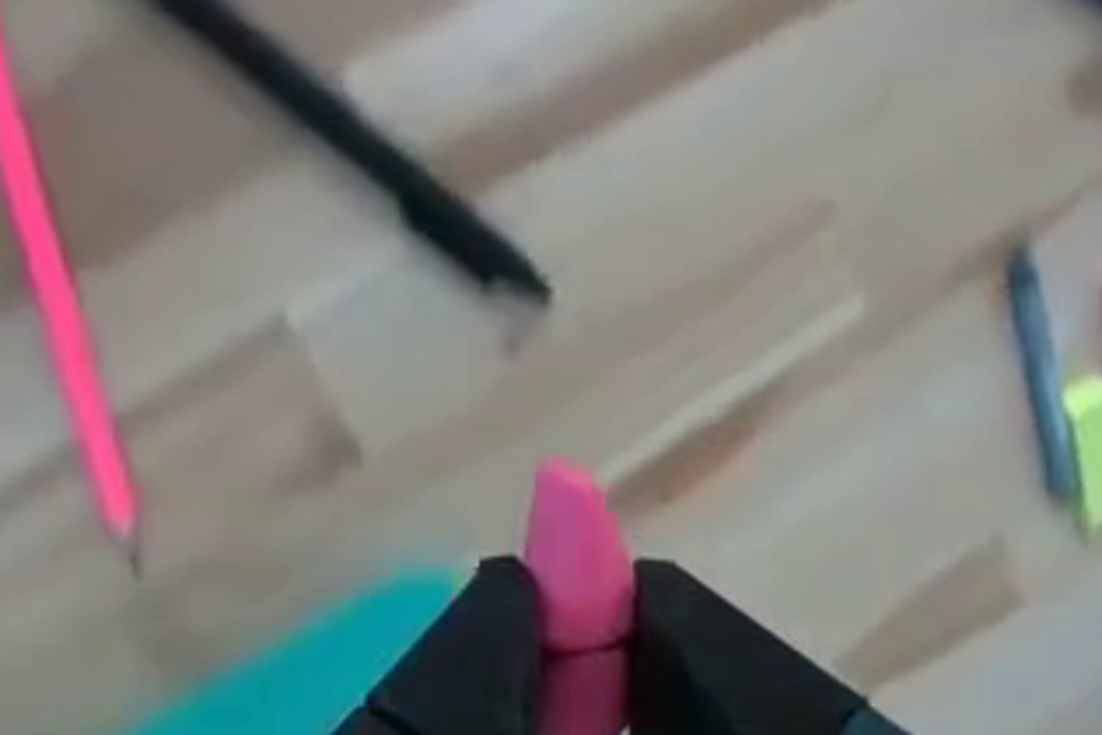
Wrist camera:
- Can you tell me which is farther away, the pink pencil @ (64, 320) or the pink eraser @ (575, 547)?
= pink pencil
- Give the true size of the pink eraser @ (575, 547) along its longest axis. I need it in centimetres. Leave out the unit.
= 1.7
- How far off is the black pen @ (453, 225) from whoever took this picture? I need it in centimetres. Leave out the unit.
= 28.8
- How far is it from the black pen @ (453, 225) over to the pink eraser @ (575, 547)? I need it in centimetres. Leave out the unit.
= 19.6
